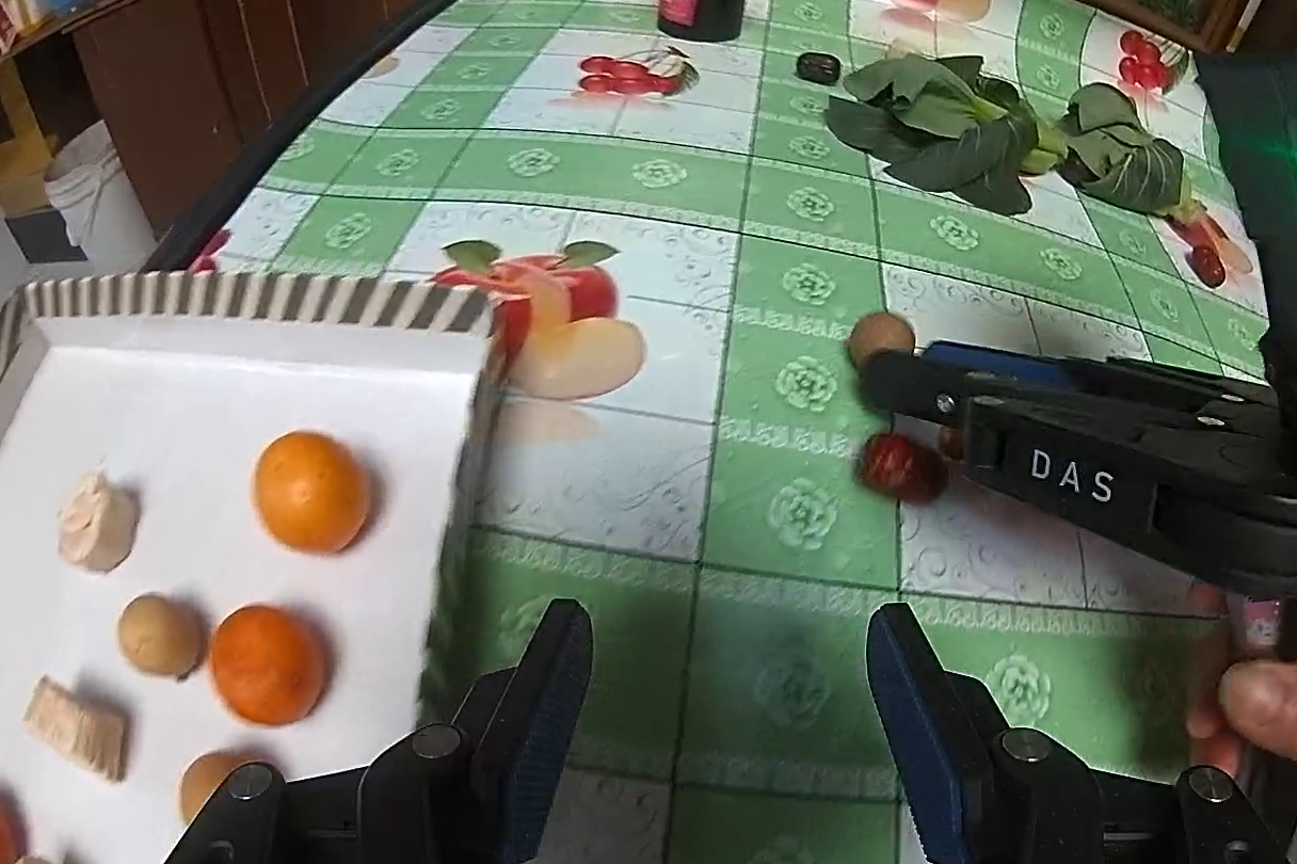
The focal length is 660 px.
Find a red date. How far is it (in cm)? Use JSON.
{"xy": [897, 464], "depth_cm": 19.1}
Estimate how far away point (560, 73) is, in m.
0.32
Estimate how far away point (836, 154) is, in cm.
30.0
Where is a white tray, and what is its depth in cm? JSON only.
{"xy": [193, 364], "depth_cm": 17.6}
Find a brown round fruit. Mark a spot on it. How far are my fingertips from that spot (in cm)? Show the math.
Where the fingertips would meet: pixel (726, 633), depth ≈ 13.1 cm
Brown round fruit: pixel (882, 333), depth ≈ 21.0 cm
Ahead = object depth - fingertip depth = 21.0 - 13.1 = 7.9 cm
Right of the fingertips ≈ 5.1 cm
Down from the fingertips ≈ -7.7 cm
Straight-line distance = √(ahead² + right² + down²) = √(7.9² + 5.1² + (-7.7)²) = 12.2 cm
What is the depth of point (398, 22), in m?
0.34
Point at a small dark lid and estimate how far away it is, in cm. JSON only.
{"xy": [820, 69], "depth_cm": 33.6}
